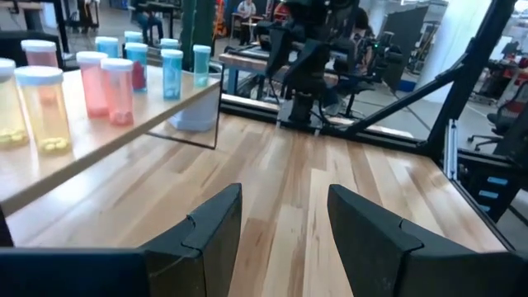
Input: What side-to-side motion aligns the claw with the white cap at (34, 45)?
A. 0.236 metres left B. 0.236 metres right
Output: A
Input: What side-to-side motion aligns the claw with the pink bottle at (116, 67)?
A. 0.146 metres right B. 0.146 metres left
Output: B
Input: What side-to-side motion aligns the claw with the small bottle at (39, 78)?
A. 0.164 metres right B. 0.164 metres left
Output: B
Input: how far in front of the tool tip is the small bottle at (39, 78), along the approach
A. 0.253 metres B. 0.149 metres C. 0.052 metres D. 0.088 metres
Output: D
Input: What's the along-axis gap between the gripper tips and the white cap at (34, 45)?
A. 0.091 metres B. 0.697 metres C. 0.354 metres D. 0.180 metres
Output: D
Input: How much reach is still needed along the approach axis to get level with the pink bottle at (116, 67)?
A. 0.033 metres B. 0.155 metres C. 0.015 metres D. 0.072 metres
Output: B
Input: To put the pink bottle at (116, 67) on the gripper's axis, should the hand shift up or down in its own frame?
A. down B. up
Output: B
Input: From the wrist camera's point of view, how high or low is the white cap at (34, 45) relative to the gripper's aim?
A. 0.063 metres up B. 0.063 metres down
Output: A
